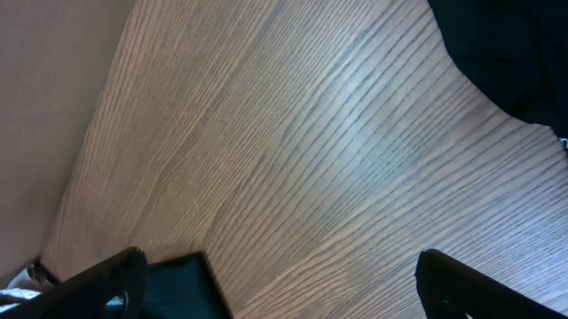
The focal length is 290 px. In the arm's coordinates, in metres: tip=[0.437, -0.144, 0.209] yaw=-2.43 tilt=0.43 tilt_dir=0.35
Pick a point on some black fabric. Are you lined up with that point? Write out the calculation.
Black fabric: pixel (506, 35)
Spot straight below the gripper: (367, 138)
Offset right in the image: about 0.096 m
Offset up in the image: about 0.090 m
Image right, in the arm's axes = (cos(yaw), sin(yaw)) = (cos(-2.43), sin(-2.43)) = (-0.757, -0.653)
Image up, in the arm's axes = (-sin(yaw), cos(yaw)) = (0.653, -0.757)
Move = offset right * image right + offset up * image up = 0.096 * (-0.757, -0.653) + 0.090 * (0.653, -0.757) = (-0.014, -0.131) m
Target = tip + move = (0.437, -0.144) + (-0.014, -0.131) = (0.423, -0.275) m
Length of the move = sqrt((-0.014)^2 + (-0.131)^2) = 0.132 m
Lined up (within 0.02 m)? 0.132 >= 0.02, so no
